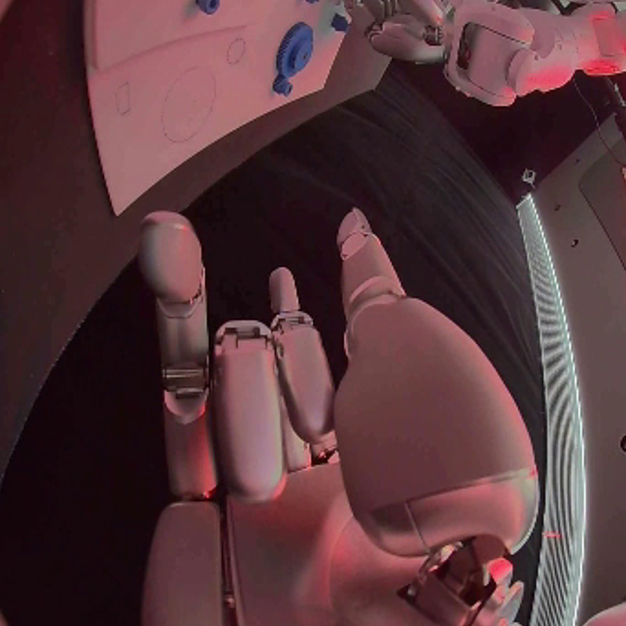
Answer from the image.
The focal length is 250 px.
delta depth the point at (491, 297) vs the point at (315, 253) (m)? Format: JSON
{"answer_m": 0.34}
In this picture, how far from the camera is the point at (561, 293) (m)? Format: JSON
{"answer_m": 1.27}
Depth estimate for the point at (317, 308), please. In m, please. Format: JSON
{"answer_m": 0.71}
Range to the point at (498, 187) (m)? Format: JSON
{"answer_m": 2.33}
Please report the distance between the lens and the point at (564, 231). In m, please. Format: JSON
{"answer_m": 1.47}
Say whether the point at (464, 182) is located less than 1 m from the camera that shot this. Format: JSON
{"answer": false}
